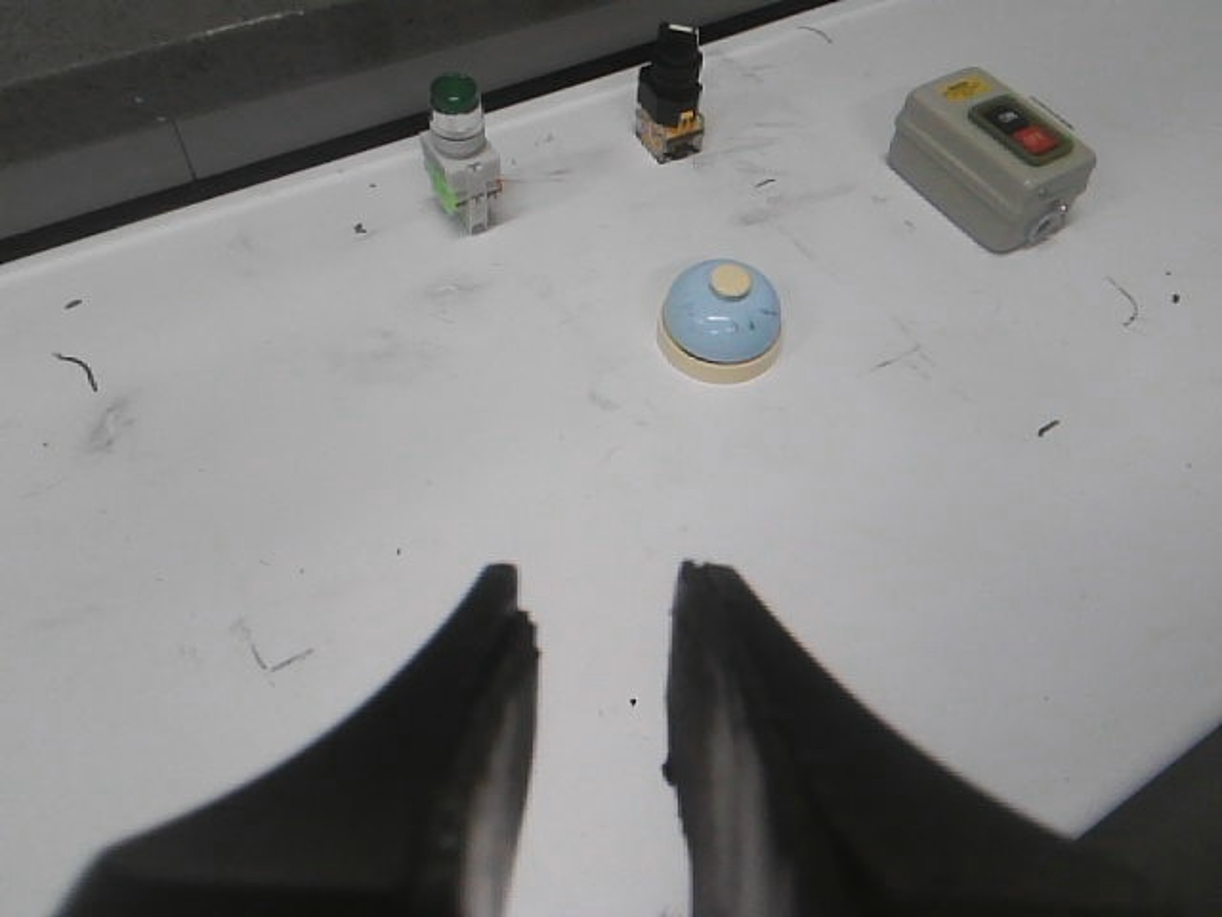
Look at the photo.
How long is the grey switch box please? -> The actual length of the grey switch box is close to 10.7cm.
